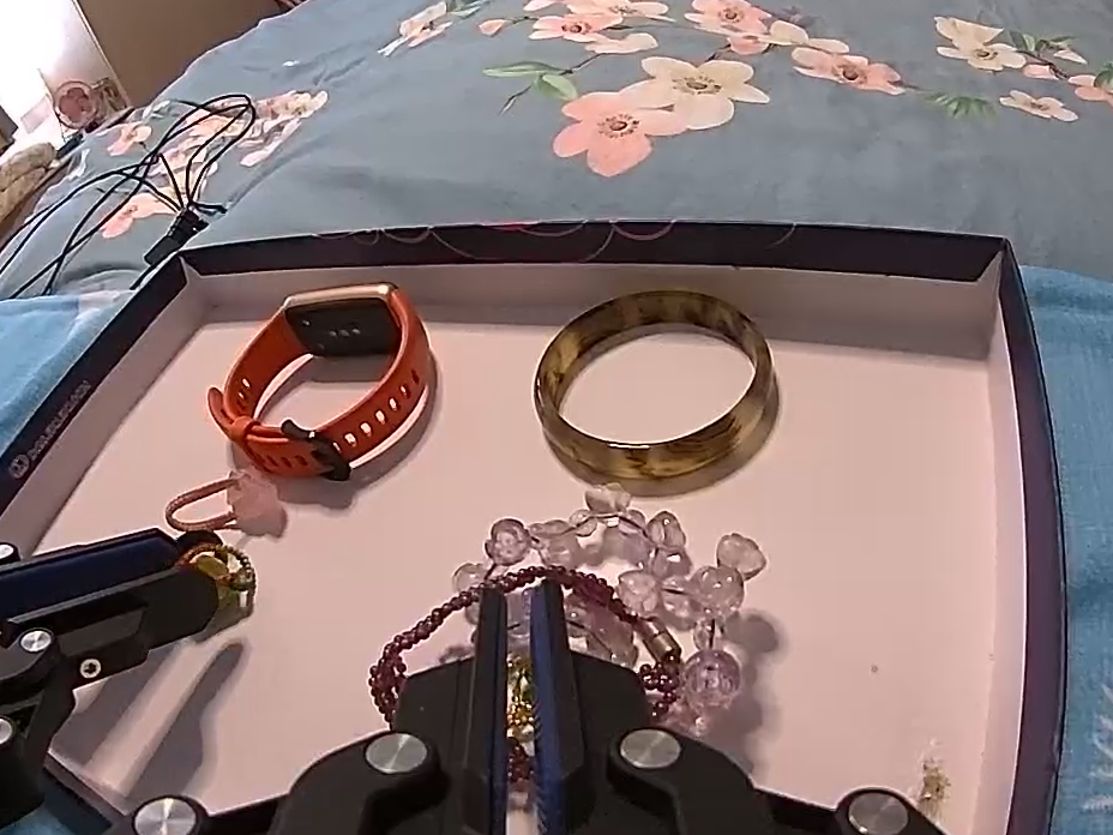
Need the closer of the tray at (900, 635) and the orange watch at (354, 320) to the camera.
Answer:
It looks like the tray is nearer.
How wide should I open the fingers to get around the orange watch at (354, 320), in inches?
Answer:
My estimate is 2.6 in.
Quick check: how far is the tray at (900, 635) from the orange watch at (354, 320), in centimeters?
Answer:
That's roughly 17.5 cm.
